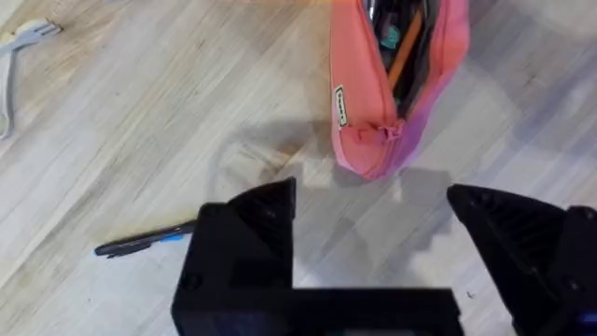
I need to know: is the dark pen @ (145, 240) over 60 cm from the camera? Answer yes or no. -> no
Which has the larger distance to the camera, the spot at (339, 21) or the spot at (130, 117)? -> spot at (130, 117)
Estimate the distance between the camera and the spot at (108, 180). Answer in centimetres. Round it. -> 35
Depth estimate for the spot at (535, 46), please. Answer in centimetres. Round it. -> 33
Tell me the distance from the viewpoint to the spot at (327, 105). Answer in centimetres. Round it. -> 34
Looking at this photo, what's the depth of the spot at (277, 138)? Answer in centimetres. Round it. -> 34
